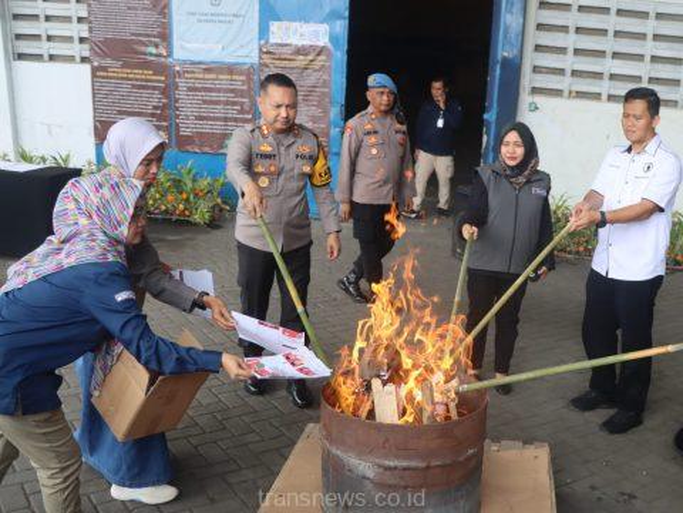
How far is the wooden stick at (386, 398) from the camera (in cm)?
303.7
